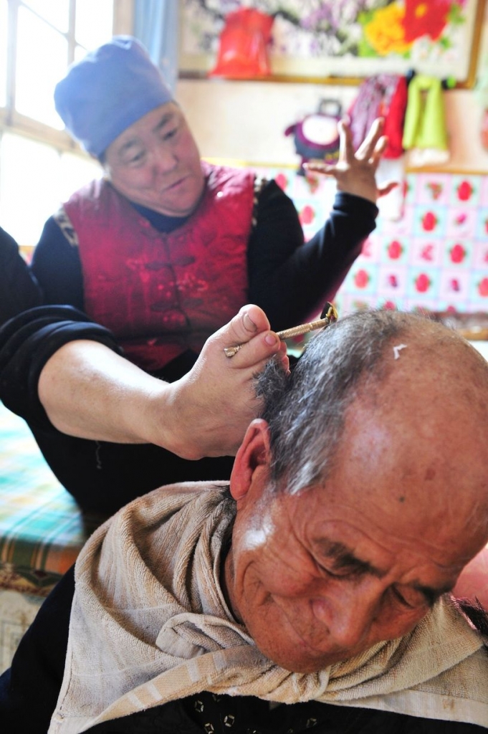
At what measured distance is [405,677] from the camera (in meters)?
0.77

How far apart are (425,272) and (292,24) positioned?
1.84 meters

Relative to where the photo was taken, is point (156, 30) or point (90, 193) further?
point (156, 30)

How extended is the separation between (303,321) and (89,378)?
1.53 ft

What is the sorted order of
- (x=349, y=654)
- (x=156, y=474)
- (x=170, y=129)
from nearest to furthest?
(x=349, y=654)
(x=156, y=474)
(x=170, y=129)

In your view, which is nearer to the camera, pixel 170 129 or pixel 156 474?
pixel 156 474

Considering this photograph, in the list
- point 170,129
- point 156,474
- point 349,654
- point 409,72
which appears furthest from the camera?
point 409,72

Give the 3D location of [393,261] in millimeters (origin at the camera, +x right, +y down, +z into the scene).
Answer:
(998, -704, 4137)

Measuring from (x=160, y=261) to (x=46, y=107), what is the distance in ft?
7.44

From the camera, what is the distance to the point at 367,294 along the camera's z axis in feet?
13.7

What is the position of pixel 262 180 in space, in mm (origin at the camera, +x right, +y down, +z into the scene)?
(43, -427, 1425)

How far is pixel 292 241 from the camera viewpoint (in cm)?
137

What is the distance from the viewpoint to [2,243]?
4.10ft

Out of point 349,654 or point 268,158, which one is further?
point 268,158

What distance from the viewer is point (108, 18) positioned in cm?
386

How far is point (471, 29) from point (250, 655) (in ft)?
13.8

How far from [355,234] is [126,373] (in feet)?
1.75

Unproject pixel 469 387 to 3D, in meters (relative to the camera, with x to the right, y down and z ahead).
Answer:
(0.23, 0.02, 0.62)

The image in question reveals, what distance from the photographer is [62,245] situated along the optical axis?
4.46 ft

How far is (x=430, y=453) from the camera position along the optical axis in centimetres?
60

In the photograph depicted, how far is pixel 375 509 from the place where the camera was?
614 mm

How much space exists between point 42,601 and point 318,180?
136 inches

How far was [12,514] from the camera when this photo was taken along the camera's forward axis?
1.35m
